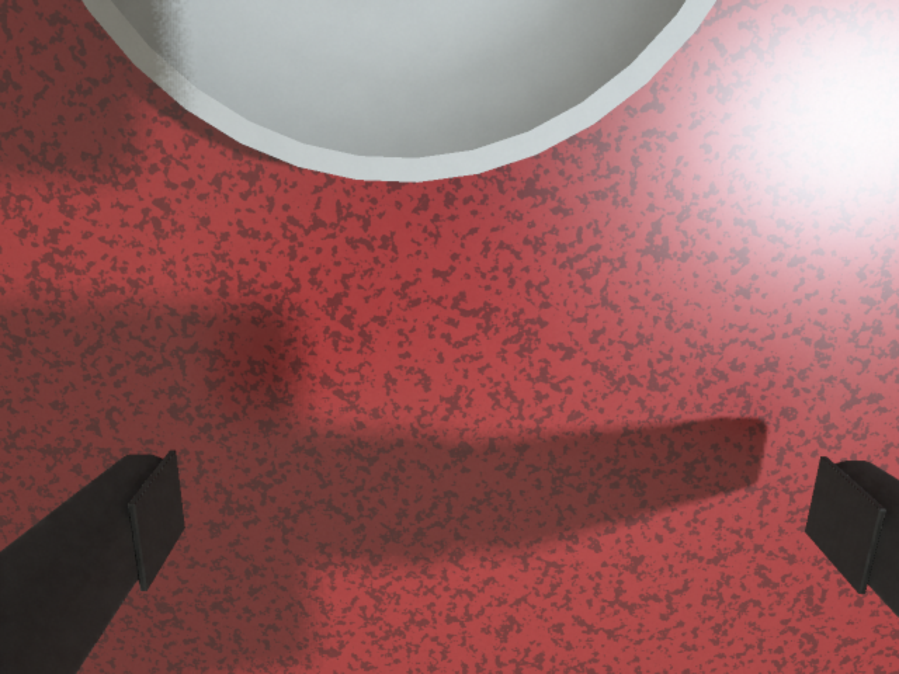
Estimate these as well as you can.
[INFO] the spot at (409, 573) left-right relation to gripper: left
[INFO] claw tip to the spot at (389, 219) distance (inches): 1.8
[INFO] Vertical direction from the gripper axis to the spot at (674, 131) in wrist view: up
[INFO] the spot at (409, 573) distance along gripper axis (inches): 0.7
